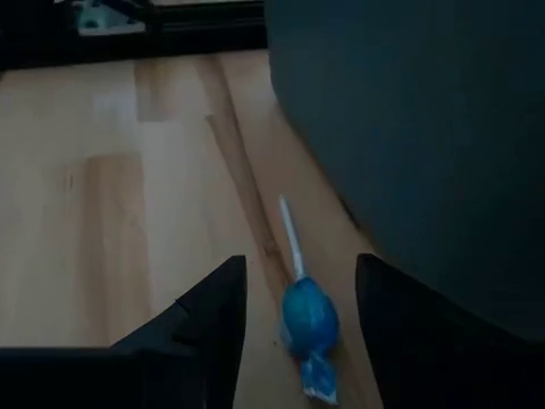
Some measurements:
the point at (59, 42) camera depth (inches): 10.7
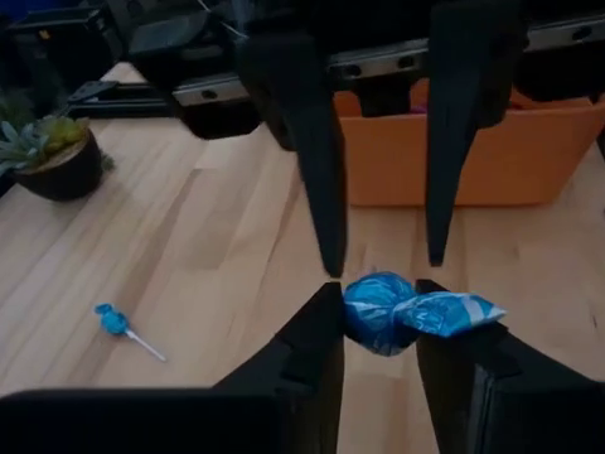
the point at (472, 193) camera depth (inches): 14.9
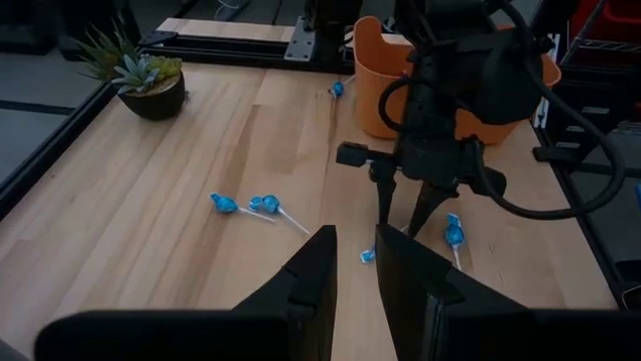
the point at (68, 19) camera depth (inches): 77.7
